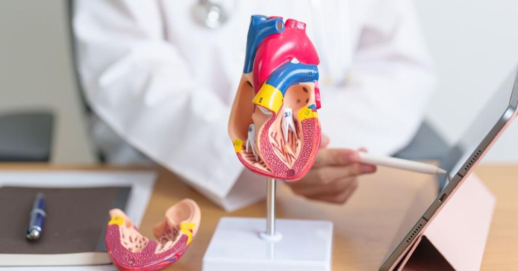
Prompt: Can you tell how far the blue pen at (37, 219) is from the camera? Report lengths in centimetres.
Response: 90.8 centimetres

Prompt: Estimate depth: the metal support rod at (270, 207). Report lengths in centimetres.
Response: 83.4 centimetres

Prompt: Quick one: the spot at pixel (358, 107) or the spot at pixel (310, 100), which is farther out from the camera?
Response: the spot at pixel (358, 107)

